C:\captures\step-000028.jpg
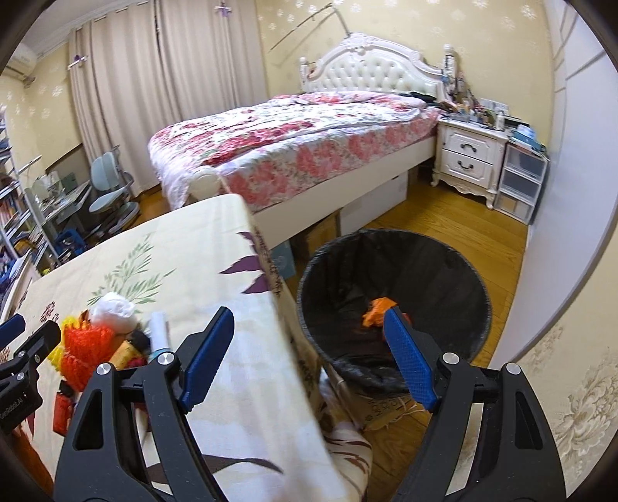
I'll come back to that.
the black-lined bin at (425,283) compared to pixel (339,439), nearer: The black-lined bin at (425,283)
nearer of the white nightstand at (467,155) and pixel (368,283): Pixel (368,283)
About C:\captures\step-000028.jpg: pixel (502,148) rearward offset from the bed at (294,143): 29.6 cm
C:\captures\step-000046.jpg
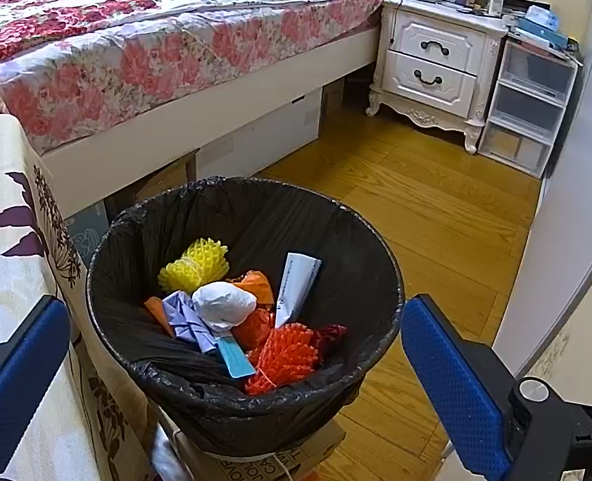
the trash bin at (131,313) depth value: 37.2 cm
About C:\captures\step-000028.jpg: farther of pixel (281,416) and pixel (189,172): Pixel (189,172)
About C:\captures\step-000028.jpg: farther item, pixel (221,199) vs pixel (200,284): Pixel (221,199)
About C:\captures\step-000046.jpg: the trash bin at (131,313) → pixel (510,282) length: 113.4 cm
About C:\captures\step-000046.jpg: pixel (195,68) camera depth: 96.5 cm
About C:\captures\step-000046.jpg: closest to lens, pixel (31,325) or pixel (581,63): Pixel (31,325)
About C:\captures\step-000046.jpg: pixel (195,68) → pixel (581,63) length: 163.4 cm
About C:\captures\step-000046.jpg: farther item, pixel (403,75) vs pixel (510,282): Pixel (403,75)
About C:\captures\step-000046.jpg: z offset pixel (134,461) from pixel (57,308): 36.3 cm
